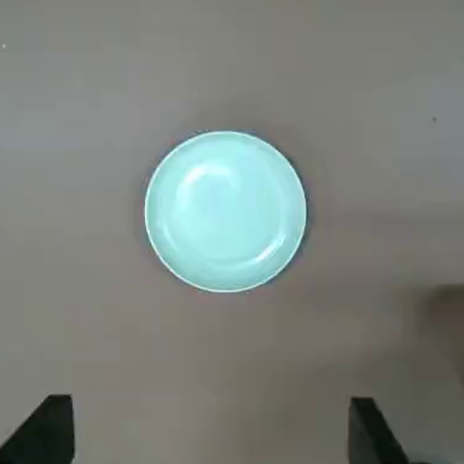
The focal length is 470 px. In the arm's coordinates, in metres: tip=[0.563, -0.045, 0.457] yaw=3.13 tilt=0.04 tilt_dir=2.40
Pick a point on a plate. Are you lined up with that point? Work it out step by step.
Plate: at (226, 210)
Where the gripper would land: (229, 239)
Gap right in the image ≈ -0.002 m
Gap up in the image ≈ 0.036 m
Image right, in the arm's axes = (cos(yaw), sin(yaw)) = (cos(3.13), sin(3.13)) = (-1.000, 0.012)
Image up, in the arm's axes = (-sin(yaw), cos(yaw)) = (-0.012, -1.000)
Move = gap right × image right + gap up × image up = -0.002 × (-1.000, 0.012) + 0.036 × (-0.012, -1.000) = (0.002, -0.036) m
New position = tip + move = (0.563, -0.045) + (0.002, -0.036) = (0.565, -0.081) m
Length of the move = √(0.002² + (-0.036)²) = 0.036 m
Lined up (within 0.02 m)? 0.036 ≥ 0.02, so no
